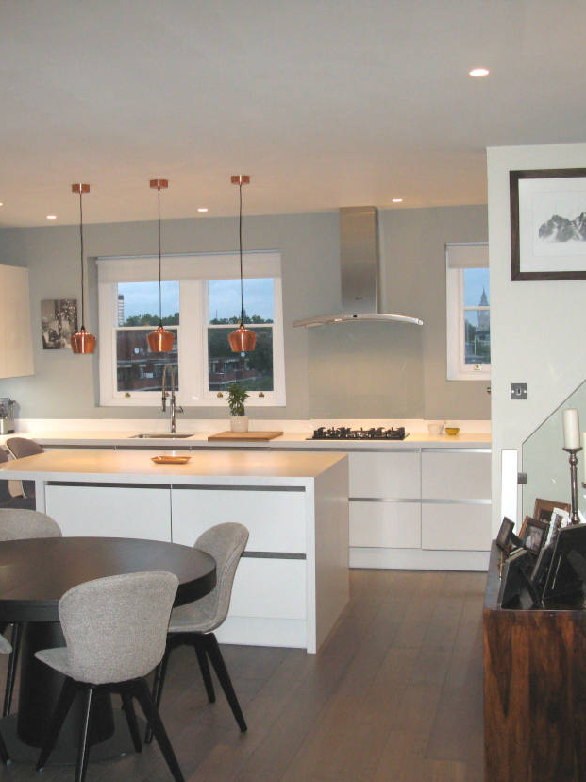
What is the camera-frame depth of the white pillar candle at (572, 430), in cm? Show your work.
Edges: (570, 408), (572, 451)
Actual size across the view ~ 16.3 cm
Apparent size = sqrt((572 - 570)**2 + (451 - 408)**2) = 43 px
Focal length ~ 940 px
Depth = focal length * actual size / apparent size = 940 * 16.3 / 43 = 356.3 cm
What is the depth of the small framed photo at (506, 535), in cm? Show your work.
Edges: (510, 519), (501, 551)
Actual size across the view ~ 13.3 cm
Apparent size = sqrt((510 - 501)**2 + (551 - 519)**2) = 33 px
Depth = focal length * actual size / apparent size = 940 * 13.3 / 33 = 378.8 cm
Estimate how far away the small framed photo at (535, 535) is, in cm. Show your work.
Edges: (537, 519), (528, 550)
Actual size across the view ~ 11.9 cm
Apparent size = sqrt((537 - 528)**2 + (550 - 519)**2) = 32 px
Depth = focal length * actual size / apparent size = 940 * 11.9 / 32 = 349.6 cm
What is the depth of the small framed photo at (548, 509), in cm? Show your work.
Edges: (534, 504), (569, 511)
Actual size across the view ~ 15.4 cm
Apparent size = sqrt((569 - 534)**2 + (511 - 504)**2) = 36 px
Depth = focal length * actual size / apparent size = 940 * 15.4 / 36 = 402.1 cm
